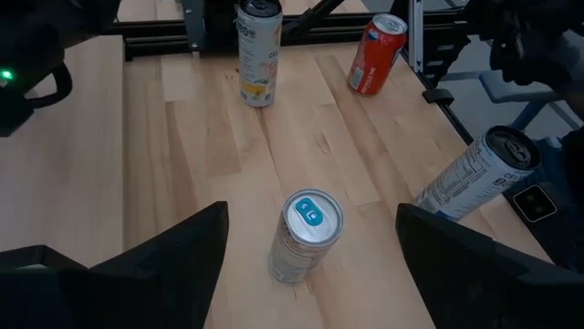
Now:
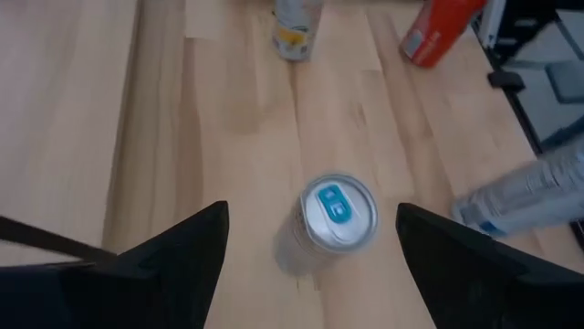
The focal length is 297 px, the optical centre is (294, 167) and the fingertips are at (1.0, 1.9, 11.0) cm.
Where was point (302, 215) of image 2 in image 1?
[286, 224]
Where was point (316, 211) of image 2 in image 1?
[295, 219]
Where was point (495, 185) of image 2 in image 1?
[436, 180]
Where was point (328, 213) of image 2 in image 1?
[304, 219]
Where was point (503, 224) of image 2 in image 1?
[451, 210]
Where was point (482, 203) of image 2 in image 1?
[431, 196]
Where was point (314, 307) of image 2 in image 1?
[312, 311]
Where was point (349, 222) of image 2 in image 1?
[321, 223]
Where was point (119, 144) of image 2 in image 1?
[126, 199]
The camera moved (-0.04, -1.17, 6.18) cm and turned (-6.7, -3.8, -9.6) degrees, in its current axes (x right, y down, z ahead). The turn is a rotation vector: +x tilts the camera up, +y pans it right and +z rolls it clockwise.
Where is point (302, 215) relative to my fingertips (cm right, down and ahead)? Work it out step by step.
Same point in image 1: (286, 224)
Lens distortion: small
Without the rotation = (286, 224) rotated by (6.7, 3.8, 9.6) degrees = (299, 188)
Parallax in y = 188 − 215 = -27 px
Pixels from centre = 188 − 167 = 21 px
Depth = (focal length × move down − pixels from centre × move ahead) ÷ parallax = (297 × (-1.17) − 21 × 6.18) ÷ (-27) = (-347.49 − 129.78) ÷ (-27) = -477.27 ÷ (-27) = 17.7 cm
Right of the camera = (x − centre x) × depth ÷ focal length = (302 − 294) × 17.7 ÷ 297 = 0.5 cm
Down from the camera = (y − centre y) × depth ÷ focal length = (215 − 167) × 17.7 ÷ 297 = 2.9 cm
Offset = (right, down, depth) − fingertips = (0.5, 2.9, 17.7) − (1.0, 1.9, 11.0) = (-0.5, 1.0, 6.7) cm
Would closing now pinch that exact spot? no
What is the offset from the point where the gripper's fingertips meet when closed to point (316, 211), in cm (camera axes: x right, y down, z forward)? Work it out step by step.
Same point in image 1: (295, 219)
Lens distortion: small
Without the rotation = (295, 219) rotated by (6.7, 3.8, 9.6) degrees = (309, 185)
Parallax in y = 185 − 211 = -26 px
Pixels from centre = 185 − 167 = 18 px
Depth = (focal length × move down − pixels from centre × move ahead) ÷ parallax = (297 × (-1.17) − 18 × 6.18) ÷ (-26) = (-347.49 − 111.24) ÷ (-26) = -458.73 ÷ (-26) = 17.6 cm
Right of the camera = (x − centre x) × depth ÷ focal length = (316 − 294) × 17.6 ÷ 297 = 1.3 cm
Down from the camera = (y − centre y) × depth ÷ focal length = (211 − 167) × 17.6 ÷ 297 = 2.6 cm
Offset = (right, down, depth) − fingertips = (1.3, 2.6, 17.6) − (1.0, 1.9, 11.0) = (0.3, 0.7, 6.6) cm
Would closing now pinch that exact spot? no
